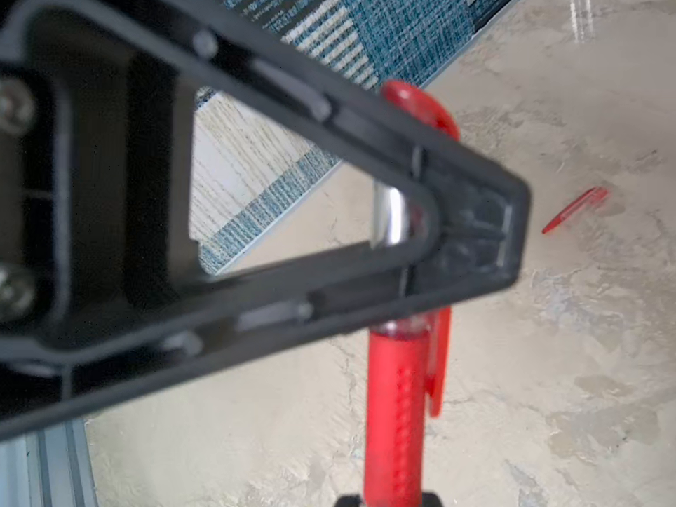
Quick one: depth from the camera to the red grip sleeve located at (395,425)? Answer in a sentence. The red grip sleeve located at (395,425) lies at roughly 0.08 m from the camera.
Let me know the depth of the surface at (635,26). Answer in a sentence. From where the picture was taken, the surface at (635,26) is about 0.39 m away.
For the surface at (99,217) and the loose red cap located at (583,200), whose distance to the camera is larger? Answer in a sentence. Between the surface at (99,217) and the loose red cap located at (583,200), the object deeper in the scene is the loose red cap located at (583,200).
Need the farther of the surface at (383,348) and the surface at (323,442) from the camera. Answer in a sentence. Between the surface at (383,348) and the surface at (323,442), the one lying at greater depth is the surface at (323,442).
